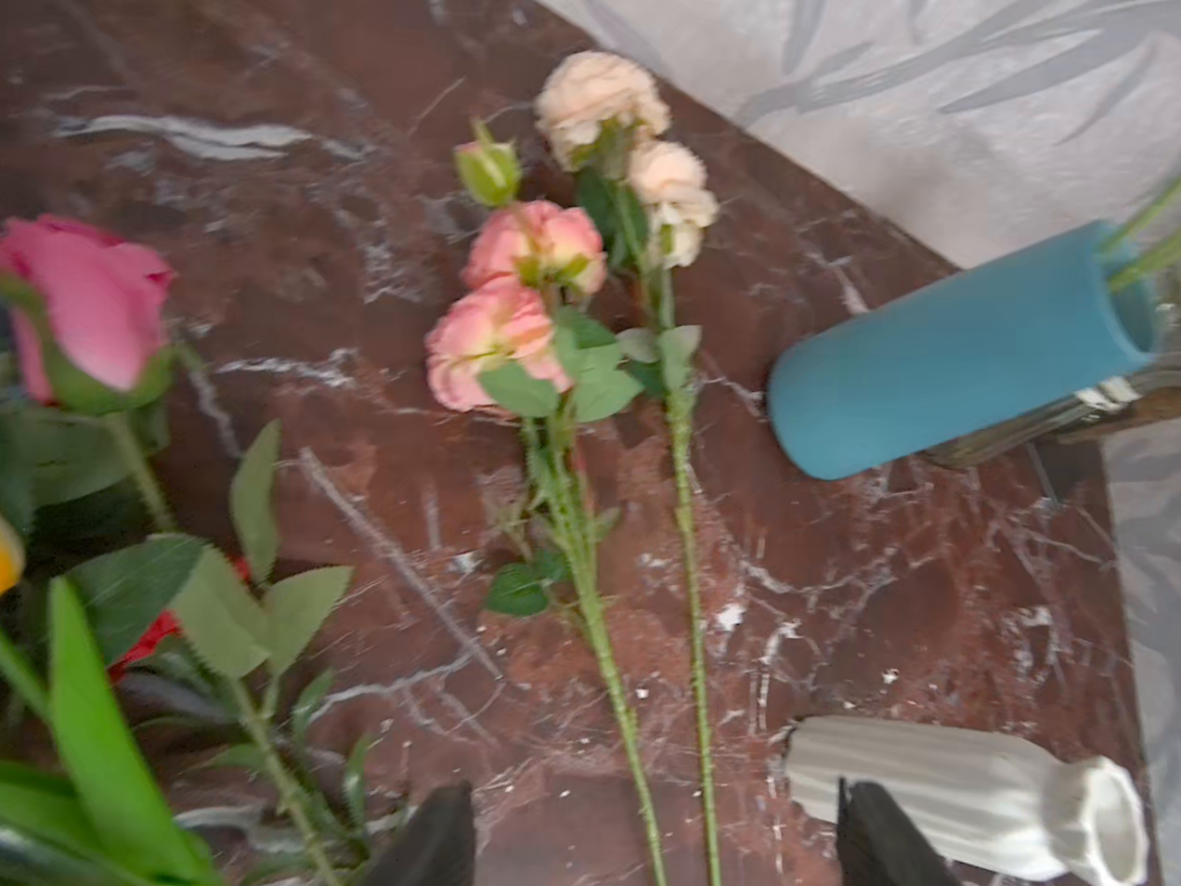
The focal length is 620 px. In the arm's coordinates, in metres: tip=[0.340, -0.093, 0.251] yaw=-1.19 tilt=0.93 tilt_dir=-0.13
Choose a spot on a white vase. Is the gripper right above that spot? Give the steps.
White vase: pixel (1017, 813)
Spot straight below the gripper: (375, 721)
Gap right in the image ≈ 0.250 m
Gap up in the image ≈ -0.039 m
Image right, in the arm's axes = (cos(yaw), sin(yaw)) = (cos(-1.19), sin(-1.19)) = (0.372, -0.928)
Image up, in the arm's axes = (-sin(yaw), cos(yaw)) = (0.928, 0.372)
Move = gap right * image right + gap up * image up = 0.250 * (0.372, -0.928) + (-0.039) * (0.928, 0.372) = (0.057, -0.247) m
Target = tip + move = (0.340, -0.093) + (0.057, -0.247) = (0.397, -0.340) m
Distance to move = sqrt(0.057^2 + (-0.247)^2) = 0.253 m
Lined up (within 0.02 m)? 0.253 >= 0.02, so no
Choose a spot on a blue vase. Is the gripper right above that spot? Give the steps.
Blue vase: pixel (1010, 333)
Spot straight below the gripper: (375, 721)
Gap right in the image ≈ 0.253 m
Gap up in the image ≈ 0.174 m
Image right, in the arm's axes = (cos(yaw), sin(yaw)) = (cos(-1.19), sin(-1.19)) = (0.372, -0.928)
Image up, in the arm's axes = (-sin(yaw), cos(yaw)) = (0.928, 0.372)
Move = gap right * image right + gap up * image up = 0.253 * (0.372, -0.928) + 0.174 * (0.928, 0.372) = (0.256, -0.170) m
Target = tip + move = (0.340, -0.093) + (0.256, -0.170) = (0.596, -0.263) m
Distance to move = sqrt(0.256^2 + (-0.170)^2) = 0.307 m
Lined up (within 0.02 m)? 0.307 >= 0.02, so no
